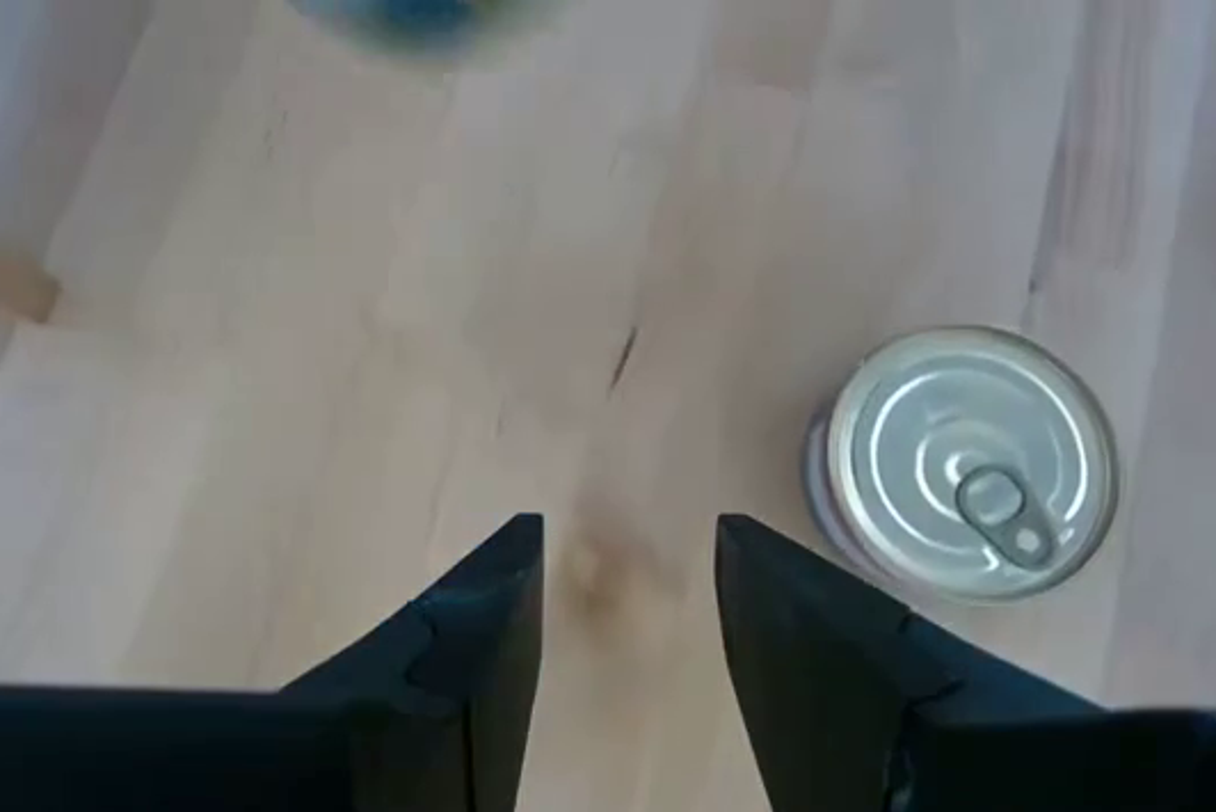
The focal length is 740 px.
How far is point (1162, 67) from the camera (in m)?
0.285
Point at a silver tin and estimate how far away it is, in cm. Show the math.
Pixel: (958, 449)
Opposite edges: (820, 416), (1113, 504)
Size in the image = √((1113 − 820)² + (504 − 416)²) = 306 px
True size ≈ 8.7 cm
Depth = focal length × true size ÷ size in the image = 740 × 8.7 ÷ 306 = 21.0 cm
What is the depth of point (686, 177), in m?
0.287
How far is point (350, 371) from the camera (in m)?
0.281
